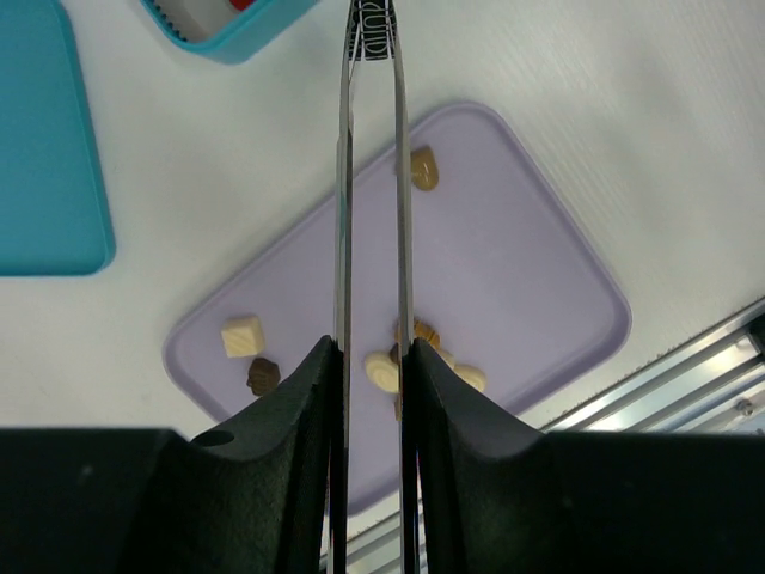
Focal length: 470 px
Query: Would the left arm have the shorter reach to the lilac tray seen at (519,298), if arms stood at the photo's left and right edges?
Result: no
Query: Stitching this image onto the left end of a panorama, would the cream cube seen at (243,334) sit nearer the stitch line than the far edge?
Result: no
